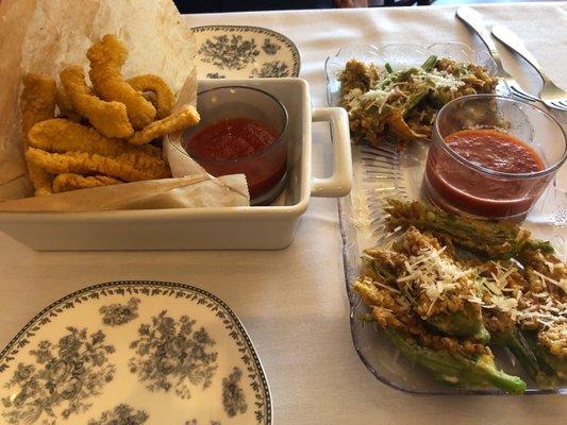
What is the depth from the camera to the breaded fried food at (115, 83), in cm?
32.8
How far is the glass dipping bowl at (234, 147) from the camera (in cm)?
36.2
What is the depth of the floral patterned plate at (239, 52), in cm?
49.0
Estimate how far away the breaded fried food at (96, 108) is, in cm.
31.5
